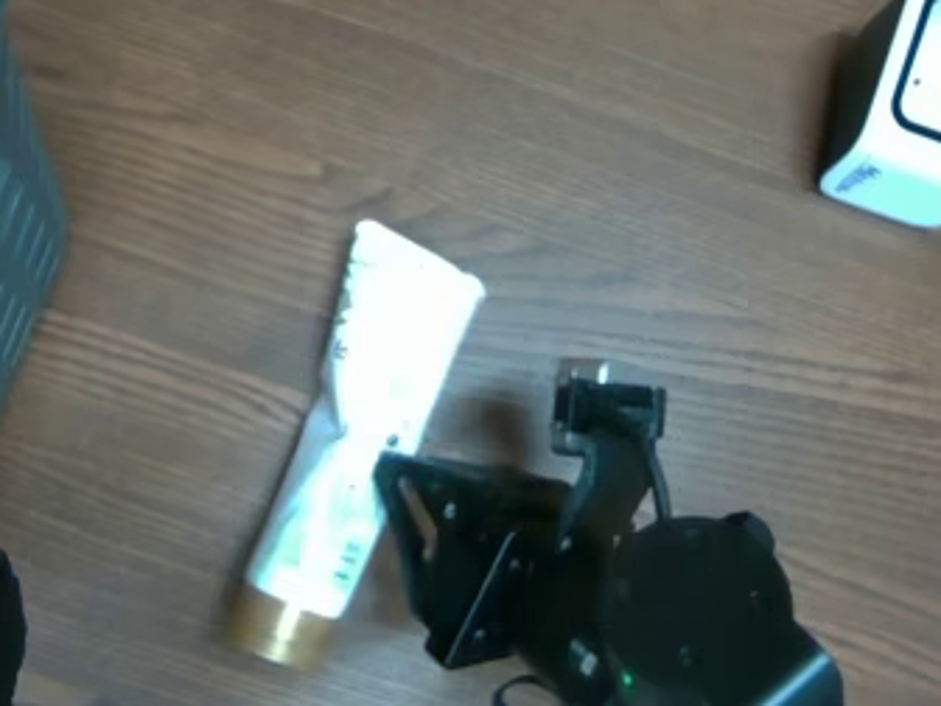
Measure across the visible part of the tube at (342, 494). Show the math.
Real span ≈ 20.8 cm
Opposite edges: (287, 662), (423, 250)
Span in pixels = sqrt((423 - 287)^2 + (662 - 250)^2) = 434 px
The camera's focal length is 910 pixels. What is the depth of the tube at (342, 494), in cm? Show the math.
Depth = focal length * real span / span in pixels = 910 * 20.8 / 434 = 43.6 cm
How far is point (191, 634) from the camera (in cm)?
43.5
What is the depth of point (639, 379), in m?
0.506
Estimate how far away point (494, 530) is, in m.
0.352
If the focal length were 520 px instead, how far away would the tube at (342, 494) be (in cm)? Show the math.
Depth = focal length * real span / span in pixels = 520 * 20.8 / 434 = 24.9 cm
